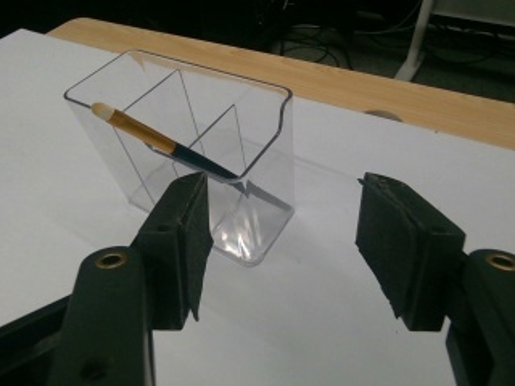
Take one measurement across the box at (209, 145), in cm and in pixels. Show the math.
Actual span: about 15.2 cm
Opposite edges: (86, 78), (293, 192)
Span in the image = sqrt((293 - 86)^2 + (192 - 78)^2) = 236 px
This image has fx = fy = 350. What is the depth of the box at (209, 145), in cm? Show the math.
Distance = focal length * actual span / span in the image = 350 * 15.2 / 236 = 22.5 cm
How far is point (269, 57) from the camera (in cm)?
45.4
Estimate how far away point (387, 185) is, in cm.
9.3
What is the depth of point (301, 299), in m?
0.218
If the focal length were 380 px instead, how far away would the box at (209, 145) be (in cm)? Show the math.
Distance = focal length * actual span / span in the image = 380 * 15.2 / 236 = 24.5 cm
